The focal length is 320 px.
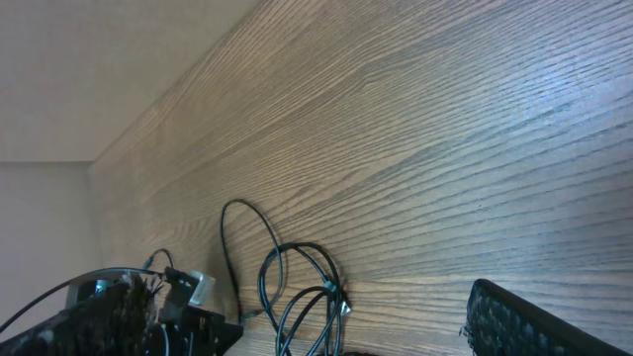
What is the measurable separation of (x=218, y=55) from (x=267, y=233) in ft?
0.935

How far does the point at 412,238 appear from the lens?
1.035ft

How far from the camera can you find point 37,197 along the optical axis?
2.826 ft

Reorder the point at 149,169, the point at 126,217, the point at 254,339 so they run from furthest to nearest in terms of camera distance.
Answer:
the point at 126,217, the point at 149,169, the point at 254,339

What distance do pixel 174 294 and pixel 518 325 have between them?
45.6cm

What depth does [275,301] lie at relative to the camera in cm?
45.4

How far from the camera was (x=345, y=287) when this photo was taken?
373 millimetres

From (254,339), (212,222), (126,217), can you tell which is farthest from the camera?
(126,217)

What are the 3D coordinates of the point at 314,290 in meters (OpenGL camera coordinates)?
(0.001, -0.142, -0.399)

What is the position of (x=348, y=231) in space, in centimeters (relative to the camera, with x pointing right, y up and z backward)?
(4.0, -6.3, -36.4)

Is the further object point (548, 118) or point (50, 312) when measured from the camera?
point (50, 312)

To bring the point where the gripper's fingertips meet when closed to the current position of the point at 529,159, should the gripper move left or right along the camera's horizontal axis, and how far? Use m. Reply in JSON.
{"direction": "right", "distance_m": 0.169}

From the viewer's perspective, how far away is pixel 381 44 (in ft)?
1.053

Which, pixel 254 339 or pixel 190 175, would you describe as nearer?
pixel 254 339

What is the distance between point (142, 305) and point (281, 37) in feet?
1.266

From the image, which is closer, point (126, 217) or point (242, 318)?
point (242, 318)

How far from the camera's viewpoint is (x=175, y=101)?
0.592 metres

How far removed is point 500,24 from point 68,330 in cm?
31.5

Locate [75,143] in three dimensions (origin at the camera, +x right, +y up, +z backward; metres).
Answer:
(-0.579, 0.080, -0.774)

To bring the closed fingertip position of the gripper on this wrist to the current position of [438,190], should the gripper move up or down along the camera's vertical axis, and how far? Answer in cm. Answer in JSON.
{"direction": "up", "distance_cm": 2.2}

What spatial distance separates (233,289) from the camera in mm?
517

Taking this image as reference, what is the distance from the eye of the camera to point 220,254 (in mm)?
535

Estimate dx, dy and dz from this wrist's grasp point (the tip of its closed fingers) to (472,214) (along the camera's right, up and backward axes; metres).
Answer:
(0.139, 0.002, -0.184)

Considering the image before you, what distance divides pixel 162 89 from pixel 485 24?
55.0cm

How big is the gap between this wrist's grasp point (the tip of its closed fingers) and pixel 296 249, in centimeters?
32.8

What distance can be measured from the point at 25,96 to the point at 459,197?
2.207 ft

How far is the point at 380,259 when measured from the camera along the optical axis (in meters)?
0.340
